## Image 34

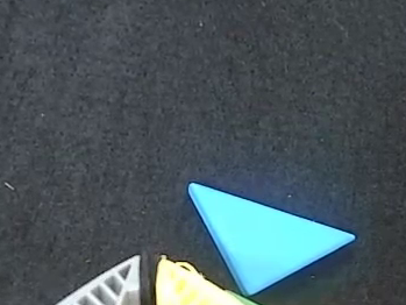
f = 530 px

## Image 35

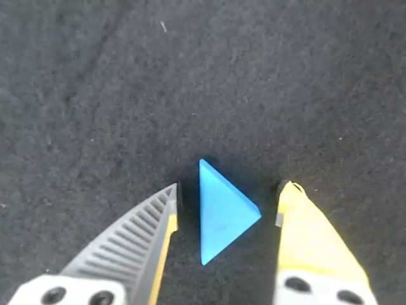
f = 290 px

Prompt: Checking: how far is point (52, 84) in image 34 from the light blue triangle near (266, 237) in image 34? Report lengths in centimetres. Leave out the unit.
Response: 7.6

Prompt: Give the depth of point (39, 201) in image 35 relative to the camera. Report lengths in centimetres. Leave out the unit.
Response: 11.1

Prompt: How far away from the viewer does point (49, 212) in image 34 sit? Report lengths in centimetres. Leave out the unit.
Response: 14.4

